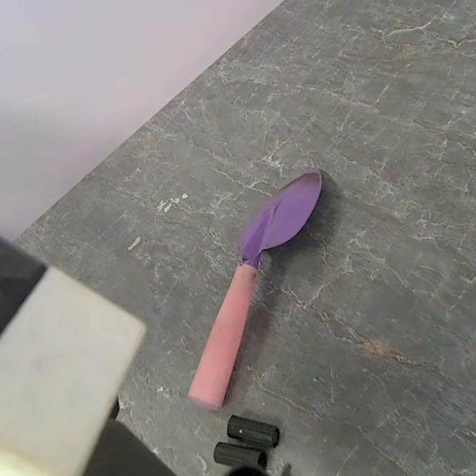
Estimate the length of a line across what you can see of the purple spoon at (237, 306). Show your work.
Actual span ≈ 18.8 cm
Edges: (193, 400), (298, 177)
Apparent span = √((298 − 193)² + (400 − 177)²) = 246 px
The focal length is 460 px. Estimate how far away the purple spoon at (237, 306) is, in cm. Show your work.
Distance from the camera = focal length × actual span / apparent span = 460 × 18.8 / 246 = 35.2 cm
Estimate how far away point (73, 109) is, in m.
0.565
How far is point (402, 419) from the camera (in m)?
0.272
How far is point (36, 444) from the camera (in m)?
0.066
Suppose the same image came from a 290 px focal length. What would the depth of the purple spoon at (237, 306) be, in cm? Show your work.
Distance from the camera = focal length × actual span / apparent span = 290 × 18.8 / 246 = 22.2 cm
